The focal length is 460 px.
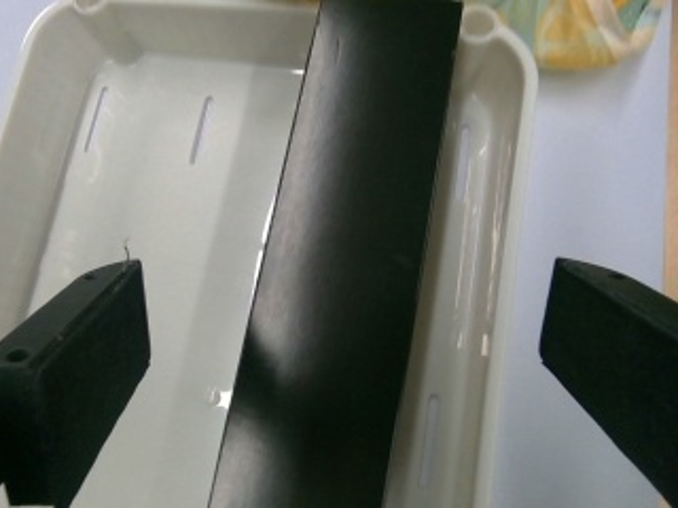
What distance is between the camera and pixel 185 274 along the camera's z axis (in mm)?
197

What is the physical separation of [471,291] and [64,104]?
202mm

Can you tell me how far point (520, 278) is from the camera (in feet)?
0.634

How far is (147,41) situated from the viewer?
0.209 m

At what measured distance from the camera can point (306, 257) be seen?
13.7cm

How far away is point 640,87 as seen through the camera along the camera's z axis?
210mm

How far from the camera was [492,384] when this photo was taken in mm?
148

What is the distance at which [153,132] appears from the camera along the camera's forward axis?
8.31 inches

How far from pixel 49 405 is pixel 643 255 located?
0.692 ft

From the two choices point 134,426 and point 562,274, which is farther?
point 134,426

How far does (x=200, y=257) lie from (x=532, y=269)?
139 millimetres

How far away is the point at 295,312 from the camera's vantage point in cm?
13.4

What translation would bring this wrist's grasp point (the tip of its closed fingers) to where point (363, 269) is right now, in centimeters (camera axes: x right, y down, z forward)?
(0.8, -0.2, 2.3)

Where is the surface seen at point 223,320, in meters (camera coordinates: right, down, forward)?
(-0.050, 0.028, 0.192)

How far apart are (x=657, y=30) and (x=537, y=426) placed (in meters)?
0.180

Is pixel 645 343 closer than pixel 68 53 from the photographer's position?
Yes

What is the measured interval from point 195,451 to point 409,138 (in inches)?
5.73

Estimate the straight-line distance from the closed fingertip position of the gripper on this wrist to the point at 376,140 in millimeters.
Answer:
53

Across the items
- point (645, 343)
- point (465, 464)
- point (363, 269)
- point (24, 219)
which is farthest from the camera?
point (24, 219)

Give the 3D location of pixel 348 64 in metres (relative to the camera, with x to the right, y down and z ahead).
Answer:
(0.003, -0.061, 0.149)

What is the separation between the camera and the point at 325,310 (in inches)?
5.28

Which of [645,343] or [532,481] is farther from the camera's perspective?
[532,481]

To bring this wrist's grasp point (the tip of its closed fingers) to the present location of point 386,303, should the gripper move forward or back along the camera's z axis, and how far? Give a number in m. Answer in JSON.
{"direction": "forward", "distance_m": 0.021}

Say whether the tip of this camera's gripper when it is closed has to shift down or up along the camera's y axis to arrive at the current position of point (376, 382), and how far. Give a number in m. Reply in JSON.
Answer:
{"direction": "down", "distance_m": 0.029}

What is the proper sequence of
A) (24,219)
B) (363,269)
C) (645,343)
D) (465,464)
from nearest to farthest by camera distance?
(645,343), (363,269), (465,464), (24,219)

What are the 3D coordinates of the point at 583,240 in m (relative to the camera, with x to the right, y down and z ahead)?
(0.098, -0.006, 0.196)

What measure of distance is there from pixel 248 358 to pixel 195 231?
88 millimetres
